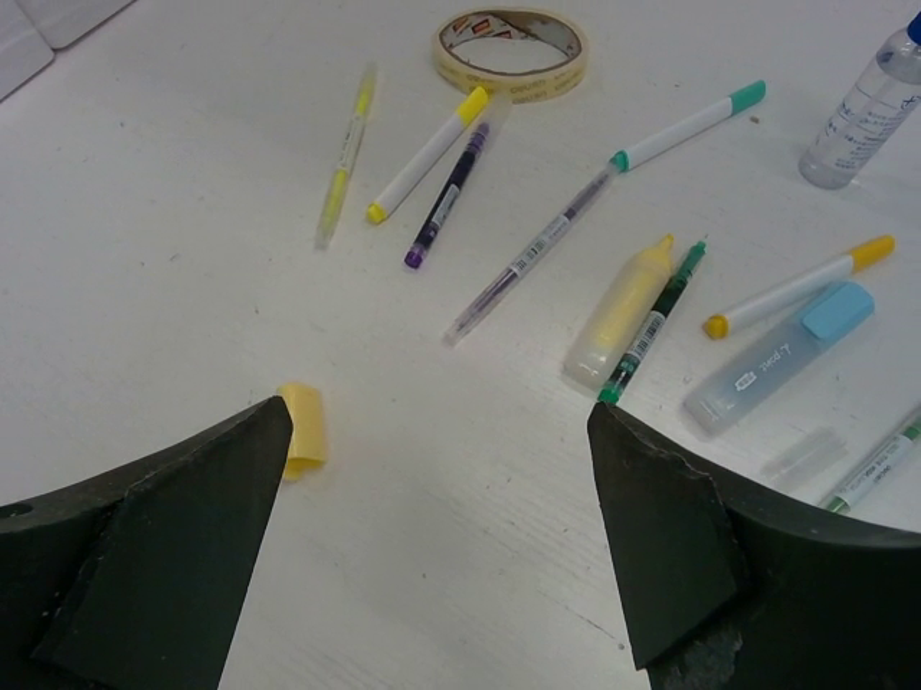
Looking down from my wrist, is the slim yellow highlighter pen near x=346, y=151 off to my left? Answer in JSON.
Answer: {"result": true}
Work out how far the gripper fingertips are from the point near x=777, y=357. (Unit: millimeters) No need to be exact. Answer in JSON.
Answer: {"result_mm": 210}
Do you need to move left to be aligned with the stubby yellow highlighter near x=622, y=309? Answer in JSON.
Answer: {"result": false}
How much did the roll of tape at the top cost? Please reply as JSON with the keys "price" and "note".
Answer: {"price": null, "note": "The photo doesn't show what the tape cost, so I can't tell."}
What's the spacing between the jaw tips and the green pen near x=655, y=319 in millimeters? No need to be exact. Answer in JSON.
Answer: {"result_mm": 185}
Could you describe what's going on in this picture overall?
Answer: Two dark gripper fingers reach in from the bottom over a pale tabletop scattered with pens and markers in yellow, purple, green and other colours. A roll of tape lies near the top, and a clear bottle stands at the upper right. A small yellow piece that looks like a cap sits by the left finger.
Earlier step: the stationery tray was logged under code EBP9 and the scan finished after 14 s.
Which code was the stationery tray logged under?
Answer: The stationery tray was logged under code EBP9.
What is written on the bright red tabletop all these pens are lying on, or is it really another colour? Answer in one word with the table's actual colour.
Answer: White
